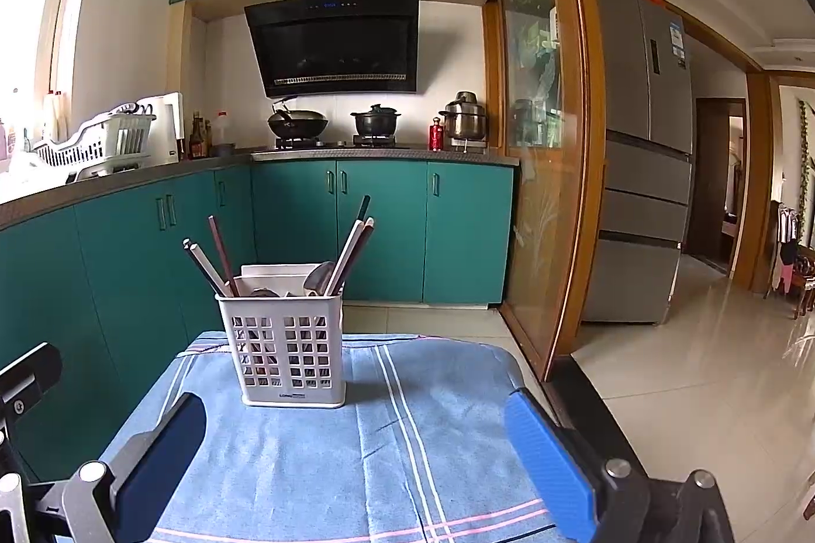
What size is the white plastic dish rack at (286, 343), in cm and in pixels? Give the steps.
True size ≈ 18.7 cm
Edges: (277, 265), (282, 406)
Size in the image = sqrt((282 - 277)^2 + (406 - 265)^2) = 141 px
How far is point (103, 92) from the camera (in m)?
1.13
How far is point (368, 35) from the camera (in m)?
1.58
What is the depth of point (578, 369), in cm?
129.1
